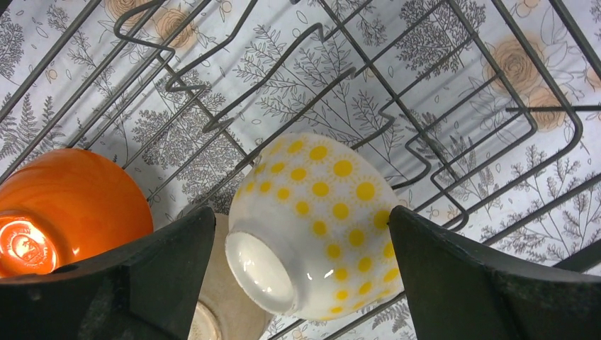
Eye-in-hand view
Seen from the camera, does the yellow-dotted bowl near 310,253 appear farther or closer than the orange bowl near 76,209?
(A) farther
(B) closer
(B) closer
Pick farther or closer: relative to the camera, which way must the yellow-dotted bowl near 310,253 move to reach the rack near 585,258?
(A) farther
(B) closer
(A) farther
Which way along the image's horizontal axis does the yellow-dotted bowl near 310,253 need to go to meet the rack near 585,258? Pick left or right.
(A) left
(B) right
(B) right
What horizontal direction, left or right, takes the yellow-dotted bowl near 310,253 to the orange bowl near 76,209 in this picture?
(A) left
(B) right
(A) left
